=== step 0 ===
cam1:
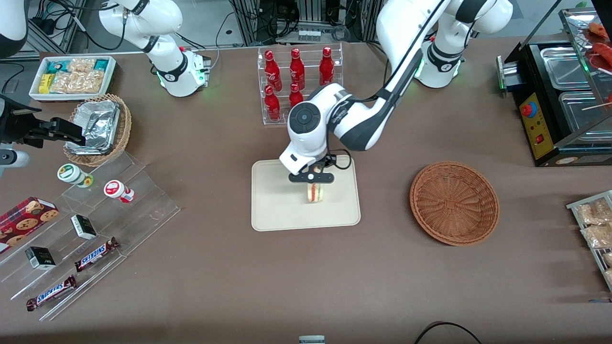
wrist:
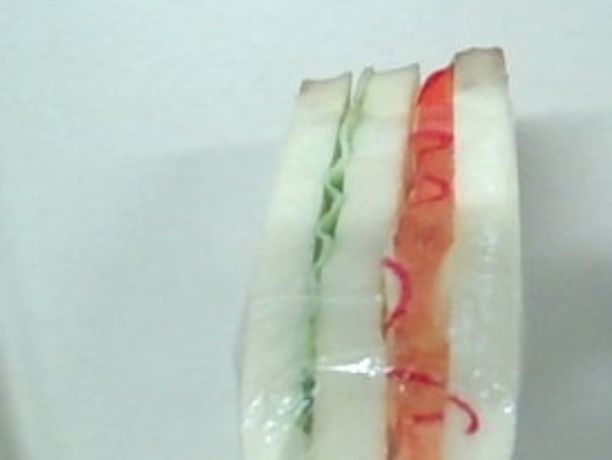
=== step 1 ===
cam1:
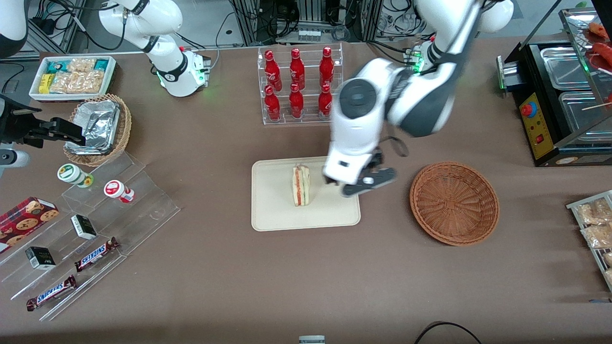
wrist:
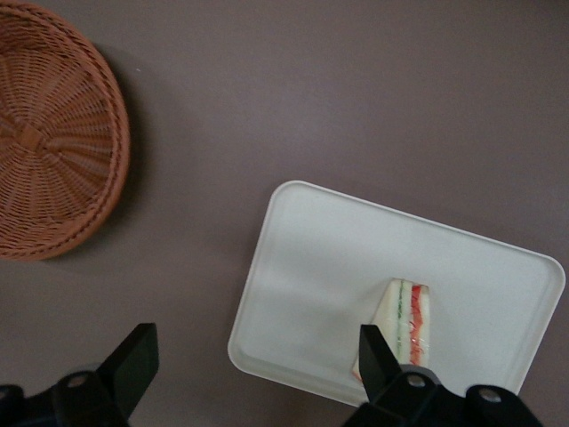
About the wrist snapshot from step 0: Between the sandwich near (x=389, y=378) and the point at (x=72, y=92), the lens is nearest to the sandwich near (x=389, y=378).
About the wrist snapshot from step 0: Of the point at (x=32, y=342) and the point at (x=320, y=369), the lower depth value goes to the point at (x=320, y=369).
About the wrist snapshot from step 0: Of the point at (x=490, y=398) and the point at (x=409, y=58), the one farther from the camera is the point at (x=409, y=58).
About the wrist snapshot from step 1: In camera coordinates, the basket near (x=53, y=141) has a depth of 43.1 cm.
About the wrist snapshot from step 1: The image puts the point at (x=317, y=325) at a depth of 45.3 cm.
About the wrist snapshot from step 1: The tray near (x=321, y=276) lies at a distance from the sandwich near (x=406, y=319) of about 11.4 cm.
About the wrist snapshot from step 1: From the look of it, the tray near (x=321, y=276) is 44.5 cm from the camera.
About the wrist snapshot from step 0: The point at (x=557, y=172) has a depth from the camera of 26.0 cm.
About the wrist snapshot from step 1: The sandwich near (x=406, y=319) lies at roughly 40.2 cm from the camera.
